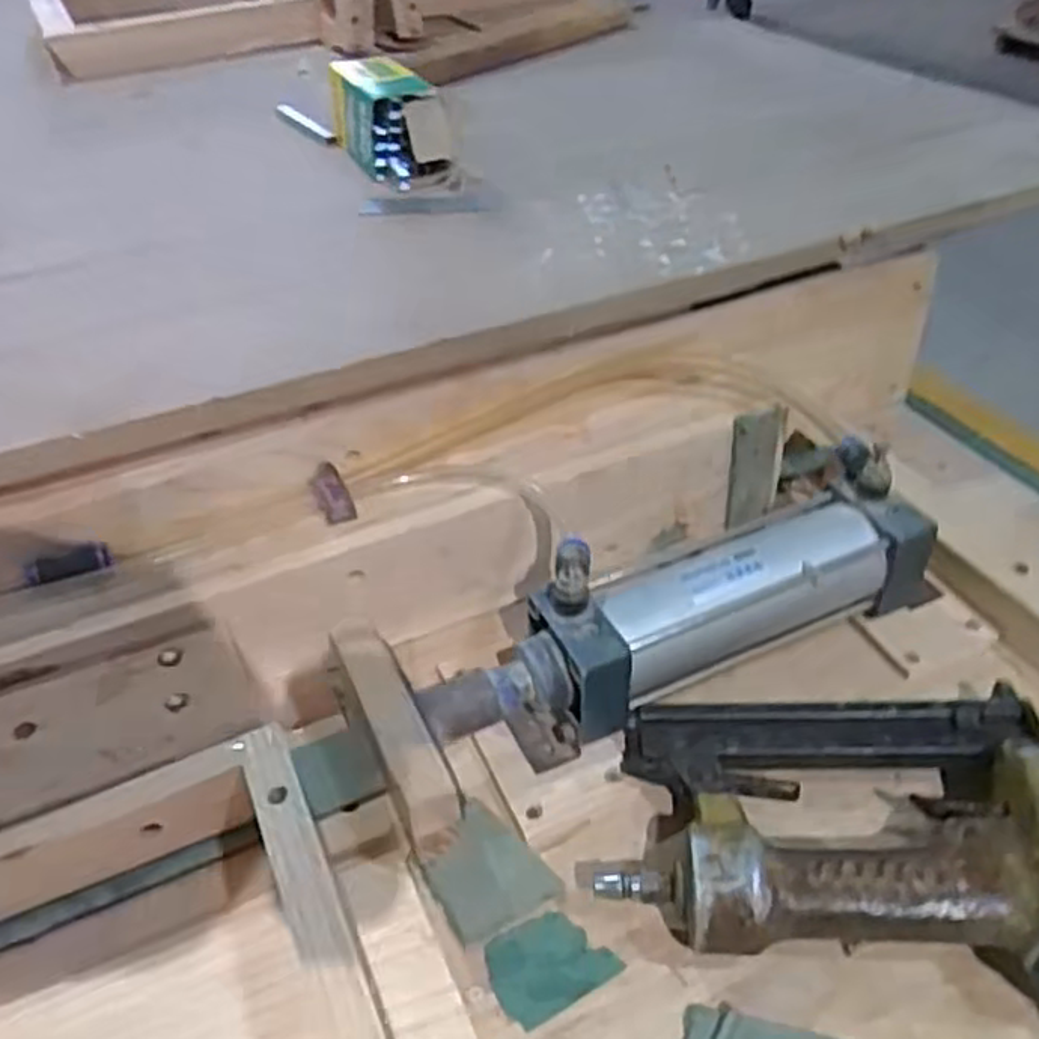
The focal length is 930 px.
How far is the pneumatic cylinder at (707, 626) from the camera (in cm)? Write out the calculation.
Endpoints: (424, 723), (910, 505)
Real size ≈ 27.9 cm
Size in the image = sqrt((910 - 424)^2 + (723 - 505)^2) = 533 px
Depth = focal length * real size / size in the image = 930 * 27.9 / 533 = 48.7 cm
